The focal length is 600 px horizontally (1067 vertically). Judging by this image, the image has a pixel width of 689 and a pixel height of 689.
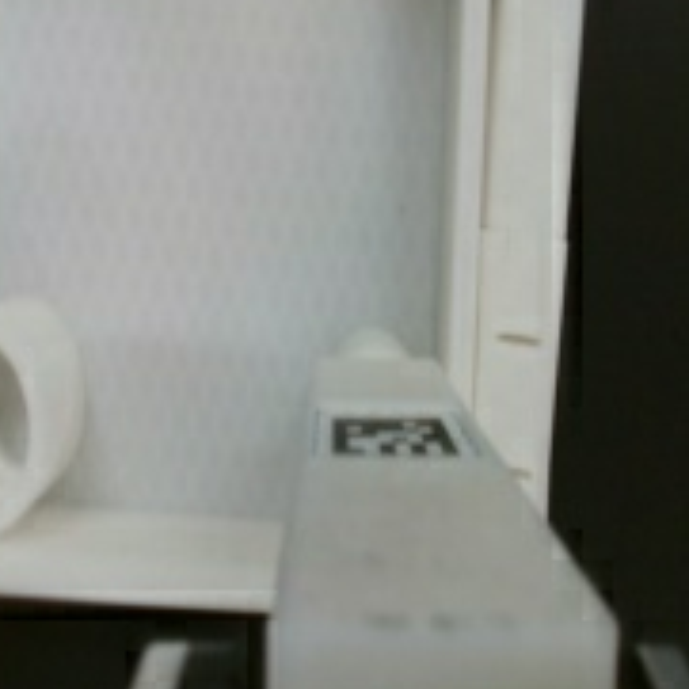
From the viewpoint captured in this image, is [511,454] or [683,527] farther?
[683,527]

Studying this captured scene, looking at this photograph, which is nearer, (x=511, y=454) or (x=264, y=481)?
(x=511, y=454)

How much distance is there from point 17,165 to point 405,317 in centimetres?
11.4

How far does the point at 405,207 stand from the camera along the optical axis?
0.176 metres

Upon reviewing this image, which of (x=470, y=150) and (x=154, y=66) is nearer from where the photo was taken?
(x=470, y=150)

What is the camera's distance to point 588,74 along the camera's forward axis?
0.174 meters

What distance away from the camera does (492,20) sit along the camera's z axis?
149 mm

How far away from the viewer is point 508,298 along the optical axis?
0.153 m

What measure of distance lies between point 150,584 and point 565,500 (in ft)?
0.400

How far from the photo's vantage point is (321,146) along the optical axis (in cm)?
17.6

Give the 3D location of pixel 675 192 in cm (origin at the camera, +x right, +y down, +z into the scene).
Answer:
(9.9, -2.6, 17.6)

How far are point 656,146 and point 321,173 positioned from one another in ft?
0.325

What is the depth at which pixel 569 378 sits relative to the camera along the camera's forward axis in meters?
0.181

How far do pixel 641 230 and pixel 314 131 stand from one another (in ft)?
0.324

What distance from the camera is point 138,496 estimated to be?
0.184 meters

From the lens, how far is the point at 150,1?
174 mm

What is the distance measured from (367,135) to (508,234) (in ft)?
0.150

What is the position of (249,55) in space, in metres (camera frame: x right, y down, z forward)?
(-0.027, -0.046, 0.174)

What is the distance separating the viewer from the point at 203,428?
0.183 m

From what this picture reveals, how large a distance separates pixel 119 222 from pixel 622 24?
14.9 cm

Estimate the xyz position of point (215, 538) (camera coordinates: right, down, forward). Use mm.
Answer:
(-38, 32, 176)
